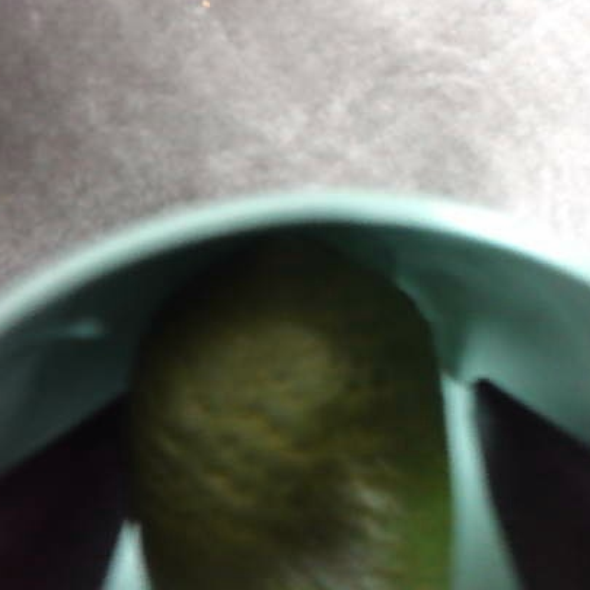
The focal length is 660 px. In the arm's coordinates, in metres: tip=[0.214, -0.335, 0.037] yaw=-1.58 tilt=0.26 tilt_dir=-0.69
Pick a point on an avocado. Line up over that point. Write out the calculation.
Avocado: pixel (289, 431)
Spot straight below the gripper: (319, 399)
Gap right in the picture ≈ -0.010 m
Gap up in the picture ≈ 0.012 m (measured parallel to the ground, though from here the point appears below the landing spot)
Picture right, in the arm's axes = (cos(yaw), sin(yaw)) = (cos(-1.58), sin(-1.58)) = (-0.009, -1.000)
Picture up, in the arm's axes = (-sin(yaw), cos(yaw)) = (1.000, -0.009)
Move = gap right × picture right + gap up × picture up = -0.010 × (-0.009, -1.000) + 0.012 × (1.000, -0.009) = (0.012, 0.010) m
Target = tip + move = (0.214, -0.335) + (0.012, 0.010) = (0.226, -0.325) m
Length of the move = √(0.012² + 0.010²) = 0.016 m
Lined up to begin with (within 0.02 m)? 0.016 < 0.02, so yes
